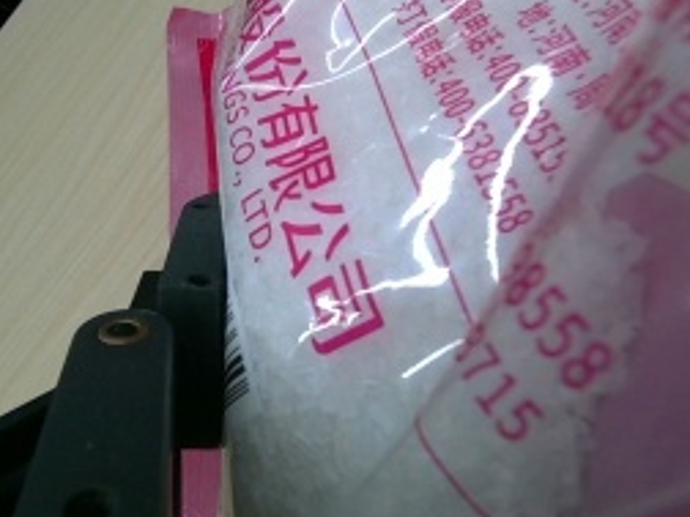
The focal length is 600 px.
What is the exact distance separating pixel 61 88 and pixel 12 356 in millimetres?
173

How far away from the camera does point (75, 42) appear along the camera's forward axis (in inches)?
14.13

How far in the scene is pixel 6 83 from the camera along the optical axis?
388mm

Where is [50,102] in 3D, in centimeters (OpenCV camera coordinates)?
(-18.0, -9.5, 34.2)

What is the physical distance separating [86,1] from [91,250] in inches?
8.50

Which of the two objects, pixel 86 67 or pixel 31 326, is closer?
pixel 31 326

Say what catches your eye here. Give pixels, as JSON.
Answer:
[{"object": "bulging bag", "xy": [516, 190]}]

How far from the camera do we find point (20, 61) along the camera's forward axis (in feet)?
1.28

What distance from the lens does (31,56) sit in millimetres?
385

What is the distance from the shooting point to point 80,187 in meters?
0.28

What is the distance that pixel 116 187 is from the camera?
27.0 cm

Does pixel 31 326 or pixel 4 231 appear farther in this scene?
pixel 4 231

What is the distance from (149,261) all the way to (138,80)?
4.65 inches

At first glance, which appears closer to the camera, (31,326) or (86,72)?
(31,326)

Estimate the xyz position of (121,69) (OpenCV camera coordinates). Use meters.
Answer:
(-0.123, -0.104, 0.312)

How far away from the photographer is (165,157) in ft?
0.85

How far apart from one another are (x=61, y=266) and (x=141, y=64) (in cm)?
11.8

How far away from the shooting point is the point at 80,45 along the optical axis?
0.35 meters
